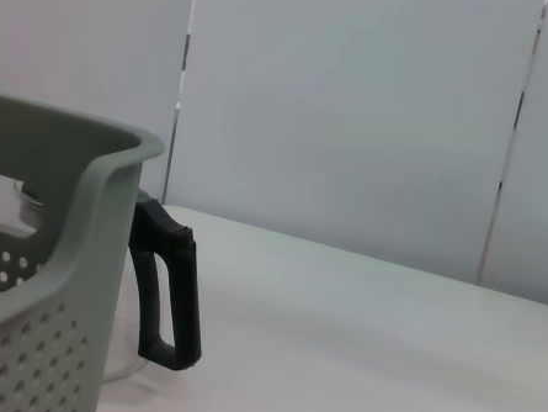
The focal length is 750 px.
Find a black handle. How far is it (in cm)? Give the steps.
Pixel: (157, 233)
Edges: (160, 205), (169, 368)
Size in pixels = sqrt((169 - 160)^2 + (368 - 205)^2) = 163 px
Physical size ≈ 10.5 cm
Distance from the camera = focal length * physical size / size in pixels = 750 * 10.5 / 163 = 48.3 cm
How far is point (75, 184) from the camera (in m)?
0.345
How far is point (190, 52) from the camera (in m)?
0.883
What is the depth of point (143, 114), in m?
0.821
